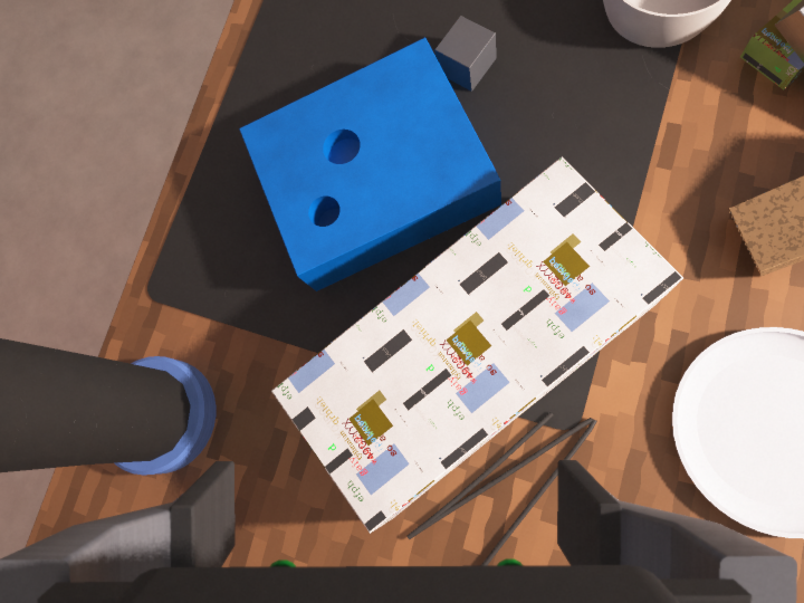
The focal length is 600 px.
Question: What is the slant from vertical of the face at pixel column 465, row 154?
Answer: Roughly 90 deg.

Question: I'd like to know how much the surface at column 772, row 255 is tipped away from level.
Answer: Roughly 24 deg.

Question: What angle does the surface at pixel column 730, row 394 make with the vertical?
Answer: Roughly 90 deg.

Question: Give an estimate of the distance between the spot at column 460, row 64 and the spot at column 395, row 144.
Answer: Roughly 3 inches.

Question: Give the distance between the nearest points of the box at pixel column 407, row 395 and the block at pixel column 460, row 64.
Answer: Roughly 5 inches.

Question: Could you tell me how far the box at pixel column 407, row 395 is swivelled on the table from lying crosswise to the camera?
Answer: Roughly 38 deg.

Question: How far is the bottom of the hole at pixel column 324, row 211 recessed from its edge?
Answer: Roughly 1 inch.

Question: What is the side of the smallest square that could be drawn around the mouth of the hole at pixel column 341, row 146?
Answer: Roughly 1 inch.

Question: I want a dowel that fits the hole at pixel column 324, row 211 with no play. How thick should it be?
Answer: Roughly 1 inch.

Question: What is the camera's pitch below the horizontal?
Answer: Roughly 73 deg.

